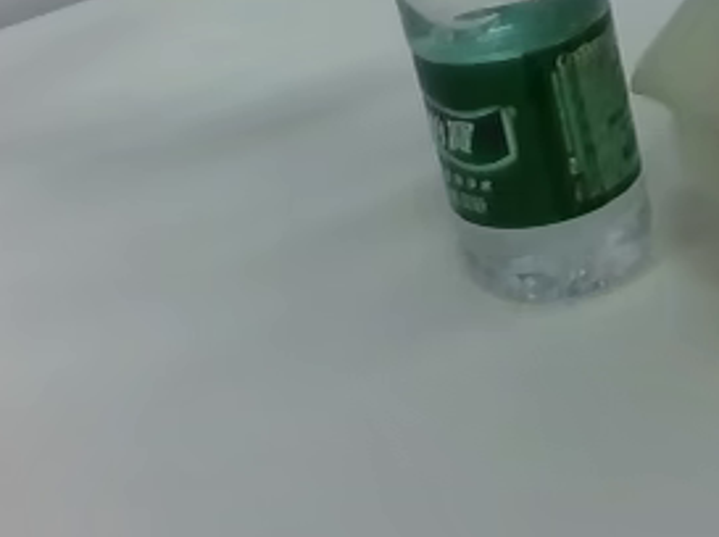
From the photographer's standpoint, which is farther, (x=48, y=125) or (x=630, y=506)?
(x=48, y=125)

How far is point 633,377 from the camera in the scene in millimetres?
429

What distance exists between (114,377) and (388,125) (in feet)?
0.55

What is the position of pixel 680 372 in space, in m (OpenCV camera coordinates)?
(0.086, 0.028, 0.424)

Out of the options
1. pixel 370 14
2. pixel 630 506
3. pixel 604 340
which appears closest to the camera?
pixel 630 506

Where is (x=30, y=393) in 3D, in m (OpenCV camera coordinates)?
(-0.100, 0.037, 0.507)

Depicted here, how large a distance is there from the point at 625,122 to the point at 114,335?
180mm

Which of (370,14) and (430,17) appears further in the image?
(370,14)

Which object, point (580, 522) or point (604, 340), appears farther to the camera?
point (604, 340)

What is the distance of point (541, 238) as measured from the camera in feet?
1.50

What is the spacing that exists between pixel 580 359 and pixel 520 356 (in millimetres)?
19

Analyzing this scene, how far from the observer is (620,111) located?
17.87 inches

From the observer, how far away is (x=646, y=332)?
444mm

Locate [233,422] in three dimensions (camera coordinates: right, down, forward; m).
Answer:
(-0.035, 0.043, 0.461)

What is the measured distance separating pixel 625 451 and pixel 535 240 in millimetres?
81

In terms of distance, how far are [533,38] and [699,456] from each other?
121mm

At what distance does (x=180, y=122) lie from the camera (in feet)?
2.21

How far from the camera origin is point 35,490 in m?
0.46

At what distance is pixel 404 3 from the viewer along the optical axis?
0.44 meters

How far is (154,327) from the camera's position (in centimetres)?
52.2

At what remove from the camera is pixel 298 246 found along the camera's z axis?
547mm

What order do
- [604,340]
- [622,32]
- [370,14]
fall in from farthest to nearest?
1. [370,14]
2. [622,32]
3. [604,340]

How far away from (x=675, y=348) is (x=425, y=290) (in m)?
0.09
